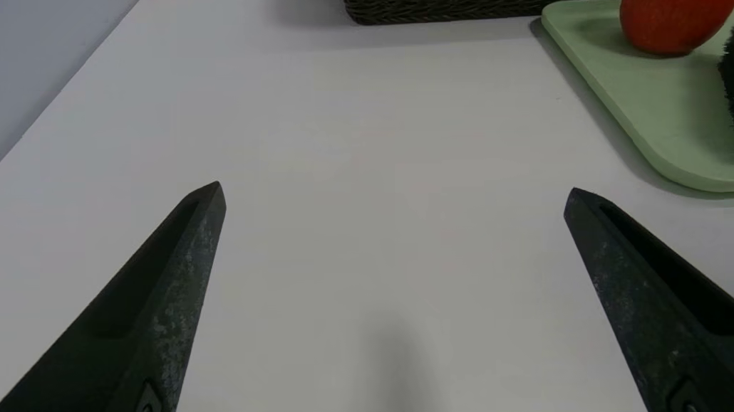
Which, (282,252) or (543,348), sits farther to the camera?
(282,252)

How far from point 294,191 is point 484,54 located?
0.220m

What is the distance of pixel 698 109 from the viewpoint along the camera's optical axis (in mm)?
316

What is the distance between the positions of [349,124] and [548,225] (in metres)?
0.151

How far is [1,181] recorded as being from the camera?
0.299 metres

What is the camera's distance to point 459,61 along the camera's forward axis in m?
0.385

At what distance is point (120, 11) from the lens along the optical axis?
0.510 metres

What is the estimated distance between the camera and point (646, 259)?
0.325 ft

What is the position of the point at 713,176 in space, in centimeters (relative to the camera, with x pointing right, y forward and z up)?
(19.9, 26.5, 1.7)

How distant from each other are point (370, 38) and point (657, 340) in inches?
15.30

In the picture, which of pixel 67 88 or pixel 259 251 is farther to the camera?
pixel 67 88

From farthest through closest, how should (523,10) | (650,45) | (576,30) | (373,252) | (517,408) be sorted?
(523,10) > (576,30) > (650,45) > (373,252) > (517,408)

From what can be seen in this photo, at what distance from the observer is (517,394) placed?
0.181 meters

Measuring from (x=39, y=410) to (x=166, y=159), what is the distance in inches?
10.58

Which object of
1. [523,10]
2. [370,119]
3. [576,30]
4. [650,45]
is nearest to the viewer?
[370,119]

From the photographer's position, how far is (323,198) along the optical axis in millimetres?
271

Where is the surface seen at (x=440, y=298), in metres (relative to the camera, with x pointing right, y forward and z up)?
(0.034, 0.216, -0.044)

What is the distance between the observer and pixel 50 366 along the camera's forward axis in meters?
0.068

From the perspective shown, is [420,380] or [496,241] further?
[496,241]

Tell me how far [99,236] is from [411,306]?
18.1cm

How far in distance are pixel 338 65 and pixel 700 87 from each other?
0.898ft

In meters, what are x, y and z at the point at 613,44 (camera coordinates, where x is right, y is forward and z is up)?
(0.206, 0.389, 0.136)

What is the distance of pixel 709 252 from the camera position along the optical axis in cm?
22.7
